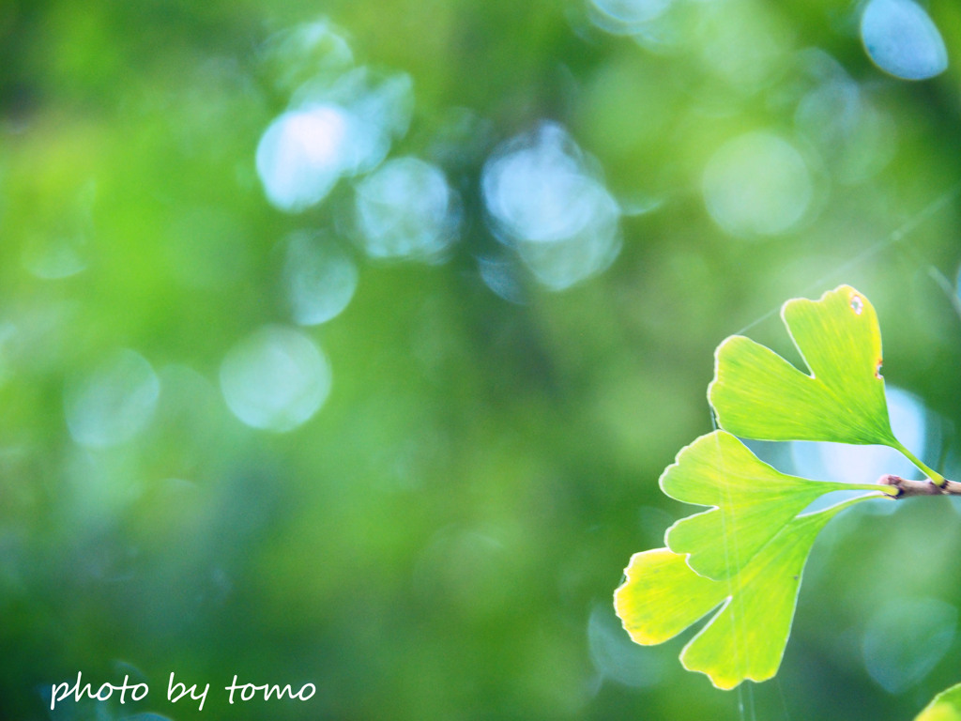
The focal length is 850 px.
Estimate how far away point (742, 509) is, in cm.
22.3
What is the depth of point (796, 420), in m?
0.23
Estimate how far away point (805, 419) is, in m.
0.23
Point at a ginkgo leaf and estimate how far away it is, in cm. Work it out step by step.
Location: (741, 611)
Edge pixels: (628, 631), (862, 498)
Span in pixels = √((862 − 628)² + (631 − 498)²) = 269 px
True span ≈ 7.0 cm
Depth = focal length × true span ÷ span in pixels = 850 × 7.0 ÷ 269 = 22.1 cm
